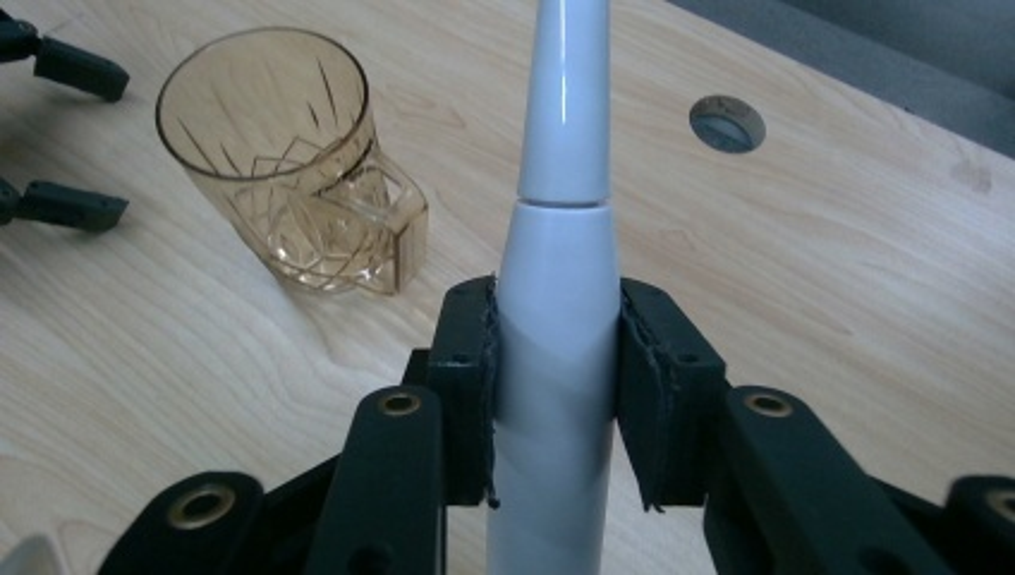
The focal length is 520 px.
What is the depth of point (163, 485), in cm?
22.6
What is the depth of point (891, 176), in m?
0.323
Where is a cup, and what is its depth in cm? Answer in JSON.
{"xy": [262, 113], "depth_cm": 24.0}
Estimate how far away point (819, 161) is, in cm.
32.5
